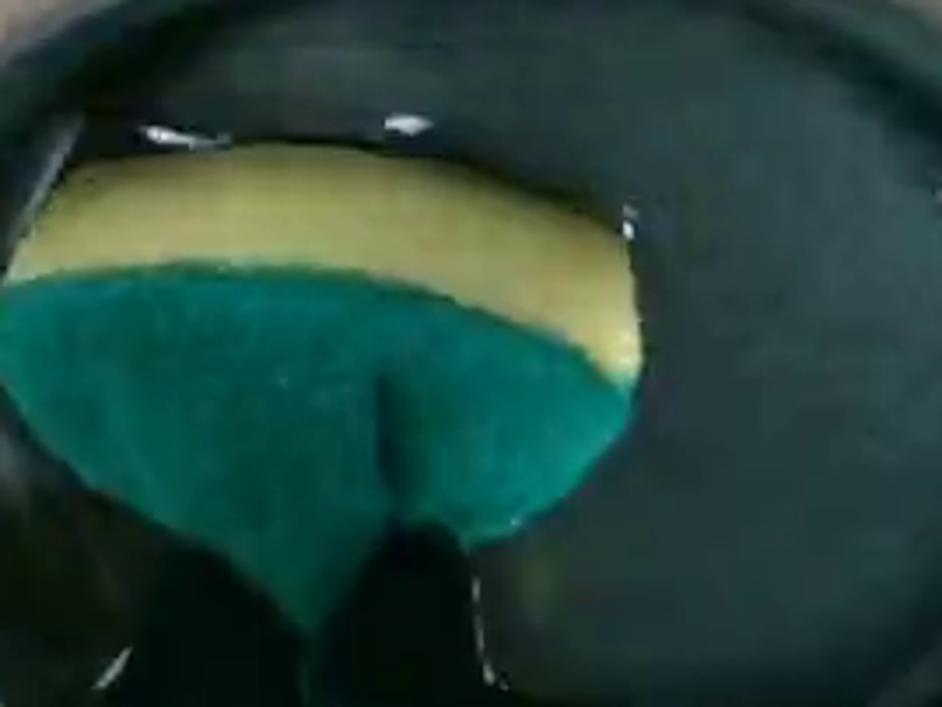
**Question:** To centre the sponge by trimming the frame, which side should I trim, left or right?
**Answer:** Right.

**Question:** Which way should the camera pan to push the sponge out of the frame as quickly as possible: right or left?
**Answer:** Right.

